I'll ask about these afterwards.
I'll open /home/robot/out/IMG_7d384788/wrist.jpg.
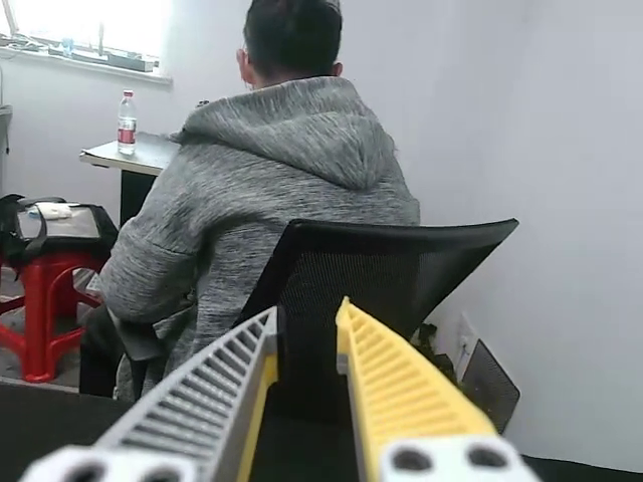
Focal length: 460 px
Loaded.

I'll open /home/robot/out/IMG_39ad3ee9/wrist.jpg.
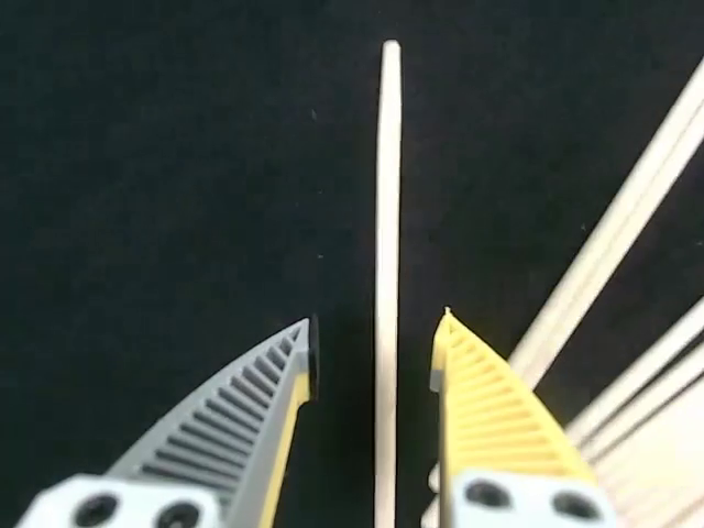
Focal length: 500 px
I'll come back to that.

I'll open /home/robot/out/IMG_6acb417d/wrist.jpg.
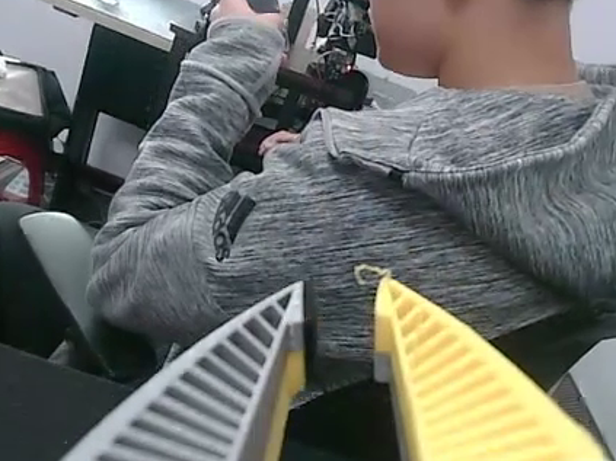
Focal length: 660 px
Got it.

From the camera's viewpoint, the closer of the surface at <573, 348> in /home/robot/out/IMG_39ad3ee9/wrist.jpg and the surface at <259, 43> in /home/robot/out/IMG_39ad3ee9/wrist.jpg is the surface at <259, 43> in /home/robot/out/IMG_39ad3ee9/wrist.jpg.
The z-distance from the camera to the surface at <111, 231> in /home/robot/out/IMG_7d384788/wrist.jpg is 1.49 m.
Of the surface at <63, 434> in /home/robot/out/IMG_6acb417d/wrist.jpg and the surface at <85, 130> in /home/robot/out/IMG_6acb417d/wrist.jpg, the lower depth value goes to the surface at <63, 434> in /home/robot/out/IMG_6acb417d/wrist.jpg.
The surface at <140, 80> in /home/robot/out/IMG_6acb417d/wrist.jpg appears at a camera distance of 1.65 m.
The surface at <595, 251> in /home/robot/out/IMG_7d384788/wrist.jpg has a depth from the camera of 1.15 m.
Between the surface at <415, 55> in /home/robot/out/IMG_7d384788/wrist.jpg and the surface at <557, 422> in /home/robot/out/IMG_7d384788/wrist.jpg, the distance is 1.36 m.
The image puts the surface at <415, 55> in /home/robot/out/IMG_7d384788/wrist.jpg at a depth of 1.81 m.
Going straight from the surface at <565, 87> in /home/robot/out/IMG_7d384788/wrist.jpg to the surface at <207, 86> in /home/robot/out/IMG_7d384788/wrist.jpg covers 1.29 m.
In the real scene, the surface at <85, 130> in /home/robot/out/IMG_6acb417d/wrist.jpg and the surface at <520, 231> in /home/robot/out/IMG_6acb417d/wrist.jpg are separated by 1.50 m, point to point.
